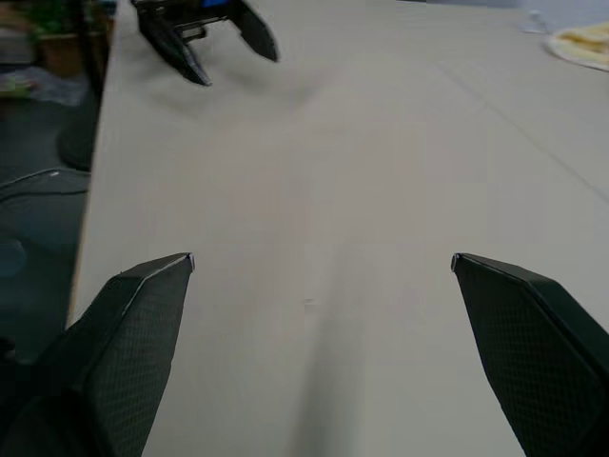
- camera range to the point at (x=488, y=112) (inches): 15.7
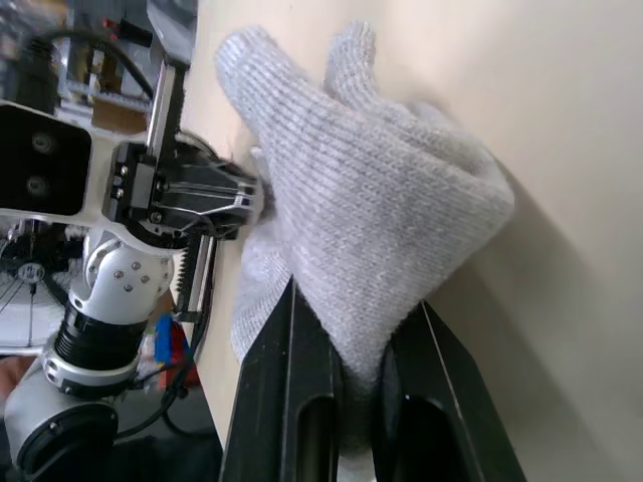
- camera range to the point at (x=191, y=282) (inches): 7.7
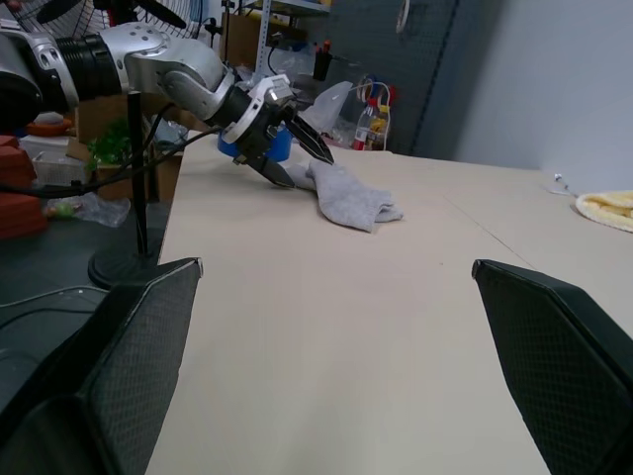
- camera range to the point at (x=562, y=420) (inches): 2.7
